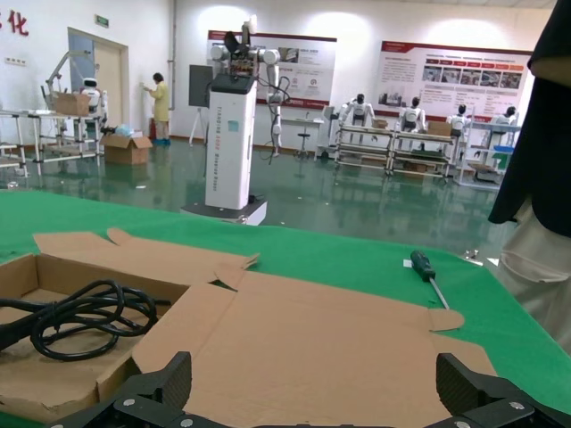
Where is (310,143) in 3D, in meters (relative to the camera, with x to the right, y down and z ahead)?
(0.438, -1.365, 6.544)

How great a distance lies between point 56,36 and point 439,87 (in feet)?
20.036

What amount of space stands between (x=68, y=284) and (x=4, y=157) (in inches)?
179.63

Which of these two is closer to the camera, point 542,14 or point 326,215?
point 326,215

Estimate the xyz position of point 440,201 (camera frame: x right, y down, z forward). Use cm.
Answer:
(200.0, -19.7, 456.2)

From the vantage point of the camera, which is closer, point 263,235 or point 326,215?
point 263,235

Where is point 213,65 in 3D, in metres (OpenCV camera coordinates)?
(-0.551, -1.126, 2.600)

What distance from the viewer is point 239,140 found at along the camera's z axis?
2460 mm

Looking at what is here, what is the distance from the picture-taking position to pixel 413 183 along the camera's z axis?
543.7cm

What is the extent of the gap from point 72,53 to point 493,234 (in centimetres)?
601.8

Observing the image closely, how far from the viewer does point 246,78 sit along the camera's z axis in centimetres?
252.4

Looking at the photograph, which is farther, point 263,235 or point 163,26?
point 163,26

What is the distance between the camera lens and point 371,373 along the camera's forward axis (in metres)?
0.329

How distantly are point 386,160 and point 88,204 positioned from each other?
584.8 cm

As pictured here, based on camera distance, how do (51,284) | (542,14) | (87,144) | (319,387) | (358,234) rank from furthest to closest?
(542,14), (87,144), (358,234), (51,284), (319,387)

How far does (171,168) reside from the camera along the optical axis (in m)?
4.800

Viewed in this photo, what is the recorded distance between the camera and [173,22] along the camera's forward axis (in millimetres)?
6419

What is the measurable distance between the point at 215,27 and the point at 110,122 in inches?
100.64

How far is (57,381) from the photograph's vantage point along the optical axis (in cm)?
33.4

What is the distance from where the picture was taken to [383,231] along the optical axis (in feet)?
10.756

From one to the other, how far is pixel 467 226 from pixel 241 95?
2741 millimetres

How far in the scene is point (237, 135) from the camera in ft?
8.042

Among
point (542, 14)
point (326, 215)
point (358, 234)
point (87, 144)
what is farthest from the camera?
point (542, 14)
